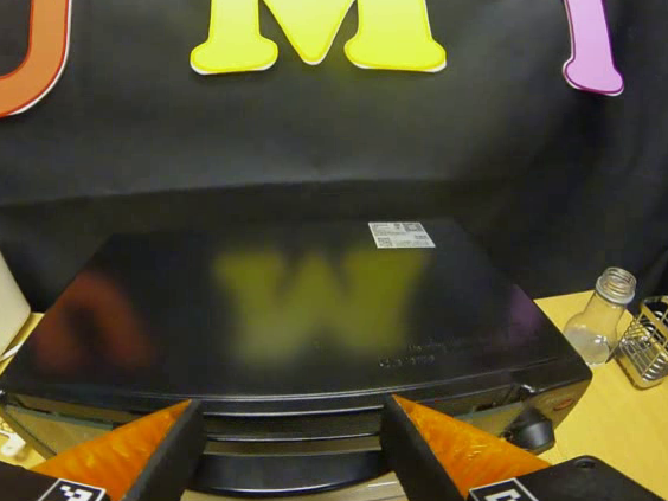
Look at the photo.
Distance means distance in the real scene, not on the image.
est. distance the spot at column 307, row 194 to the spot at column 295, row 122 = 10.9 centimeters.
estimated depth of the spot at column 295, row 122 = 45.2 centimeters.
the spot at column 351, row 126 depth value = 46.4 centimeters.
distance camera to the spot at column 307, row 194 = 49.2 centimeters.
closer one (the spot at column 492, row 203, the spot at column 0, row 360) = The spot at column 0, row 360.
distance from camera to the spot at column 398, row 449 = 11.9 centimeters.
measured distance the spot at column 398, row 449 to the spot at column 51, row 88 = 55.4 centimeters.
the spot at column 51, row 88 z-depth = 34.7 centimeters.
